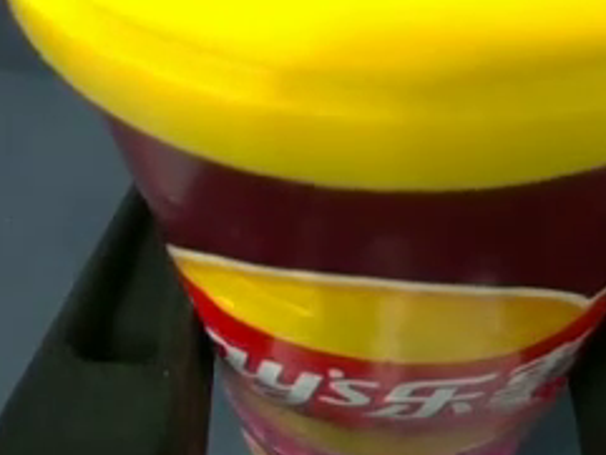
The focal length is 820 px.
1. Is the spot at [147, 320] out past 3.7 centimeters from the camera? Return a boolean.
True
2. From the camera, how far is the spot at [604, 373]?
Roughly 9.3 centimeters.
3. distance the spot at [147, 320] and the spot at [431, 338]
Roughly 3.2 centimeters.
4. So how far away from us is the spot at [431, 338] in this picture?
Roughly 7.4 centimeters.
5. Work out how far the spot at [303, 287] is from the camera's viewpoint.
Roughly 6.8 centimeters.
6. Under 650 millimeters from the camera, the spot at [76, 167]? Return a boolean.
True
